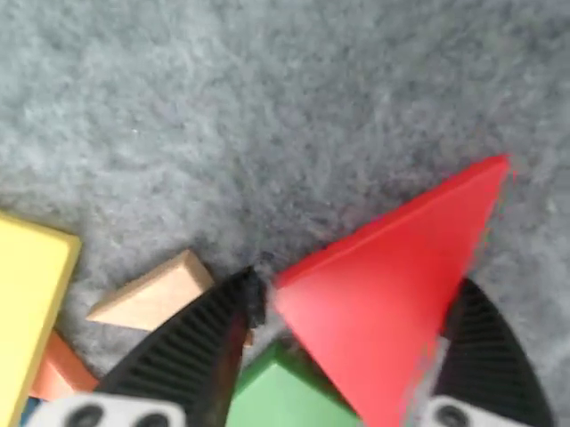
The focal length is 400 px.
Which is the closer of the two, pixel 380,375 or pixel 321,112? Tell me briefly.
Of pixel 380,375 and pixel 321,112, the camera is closer to pixel 321,112.
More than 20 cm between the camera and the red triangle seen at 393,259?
no
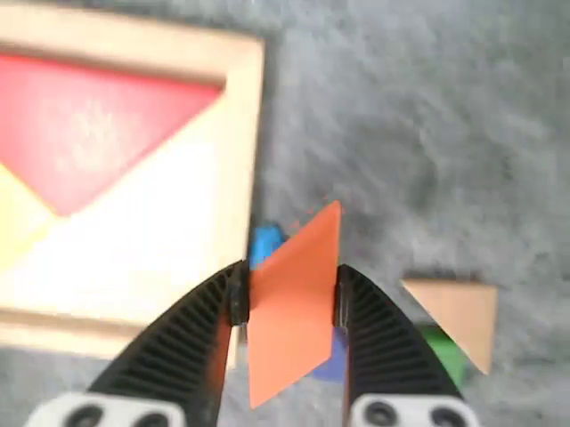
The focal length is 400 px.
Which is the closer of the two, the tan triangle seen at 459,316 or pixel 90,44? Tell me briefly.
Of the tan triangle seen at 459,316 and pixel 90,44, the camera is closer to pixel 90,44.
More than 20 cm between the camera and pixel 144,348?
no
